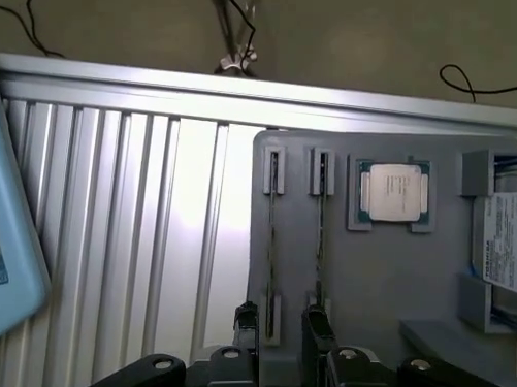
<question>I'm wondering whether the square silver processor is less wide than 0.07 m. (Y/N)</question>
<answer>Y</answer>
